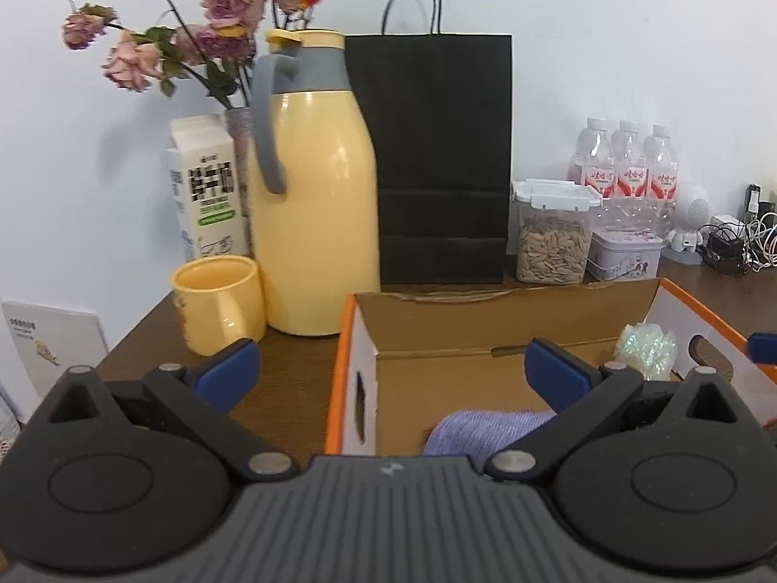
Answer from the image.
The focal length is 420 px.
Tell me: the purple cloth located at column 478, row 433 or the black paper bag, which is nearer the camera? Reply in plain English.
Answer:
The purple cloth is the nearer one.
For the milk carton located at column 202, row 154 and the yellow jug, which is farther from the camera? Reply in plain English.
Answer:
The milk carton, I'd say.
Set the gripper width for the yellow jug: how wide is it (cm)? Reply in plain English.
Answer:
About 13.2 centimeters.
How far would I have to move to get from the yellow mug located at column 217, row 295 to the yellow jug located at column 310, row 157 in a straight line (cm)? Reply in plain English.
Answer:
About 15.6 centimeters, straight-line.
Estimate, in the real 3D scene, the distance from the black paper bag located at column 434, row 96 to the purple cloth located at column 478, row 433. Use cm. Reply in plain English.
Answer:
The distance is about 39.5 centimeters.
